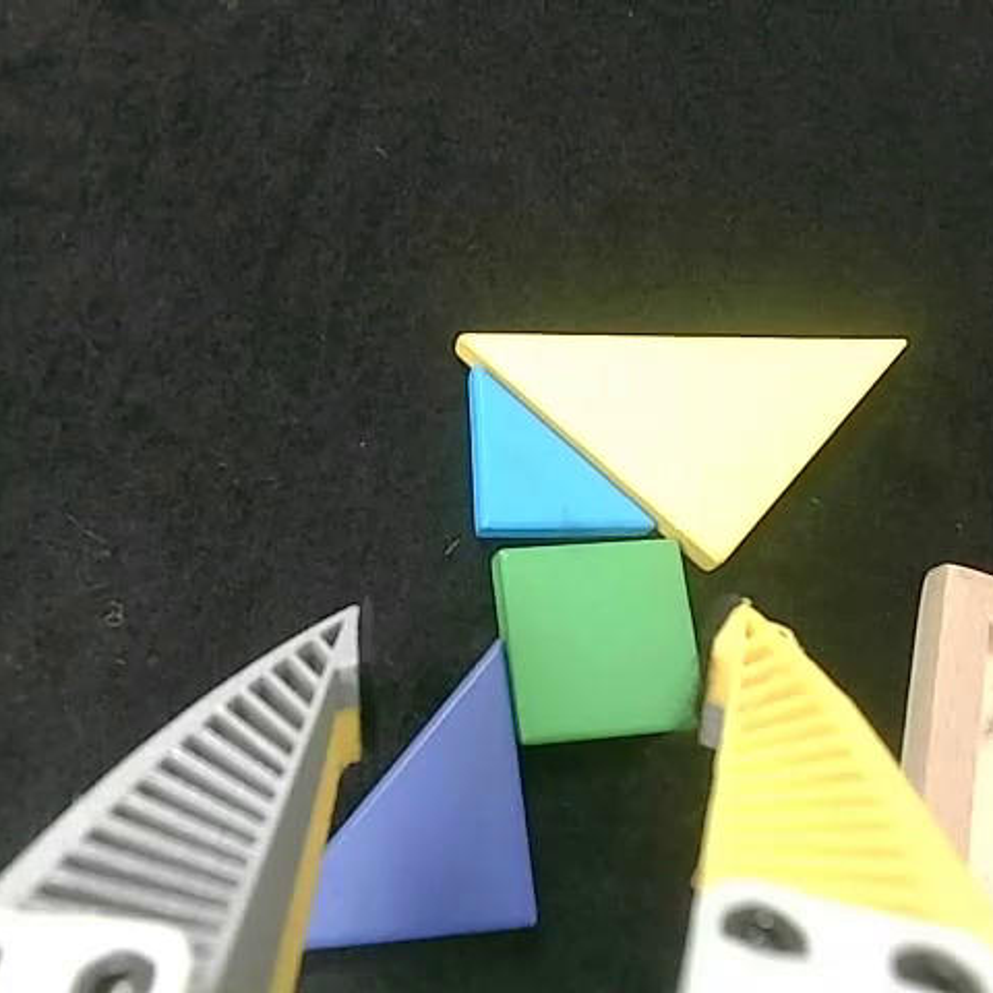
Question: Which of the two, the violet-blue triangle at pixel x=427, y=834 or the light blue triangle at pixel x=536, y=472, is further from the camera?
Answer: The light blue triangle

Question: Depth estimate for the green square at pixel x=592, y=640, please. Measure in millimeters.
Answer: ~172 millimeters

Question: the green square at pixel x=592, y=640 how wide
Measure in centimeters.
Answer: ~3.5 centimeters

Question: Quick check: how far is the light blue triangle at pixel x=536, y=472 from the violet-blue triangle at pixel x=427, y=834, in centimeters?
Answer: ~6.9 centimeters

